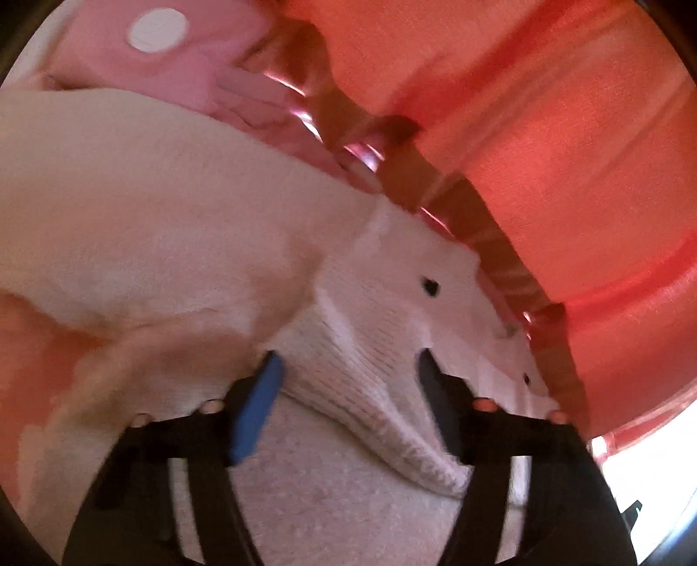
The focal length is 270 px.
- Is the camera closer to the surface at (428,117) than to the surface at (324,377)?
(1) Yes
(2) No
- (2) No
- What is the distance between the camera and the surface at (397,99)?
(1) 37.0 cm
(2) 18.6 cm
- (2) 18.6 cm
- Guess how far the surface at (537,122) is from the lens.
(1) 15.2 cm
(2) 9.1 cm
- (1) 15.2 cm
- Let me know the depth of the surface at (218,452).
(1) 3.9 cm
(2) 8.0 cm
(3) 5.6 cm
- (3) 5.6 cm
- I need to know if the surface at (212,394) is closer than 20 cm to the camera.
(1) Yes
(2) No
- (1) Yes
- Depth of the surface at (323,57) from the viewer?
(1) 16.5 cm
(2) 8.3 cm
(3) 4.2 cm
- (1) 16.5 cm
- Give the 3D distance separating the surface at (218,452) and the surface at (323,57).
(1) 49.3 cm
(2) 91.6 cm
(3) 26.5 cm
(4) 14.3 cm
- (3) 26.5 cm
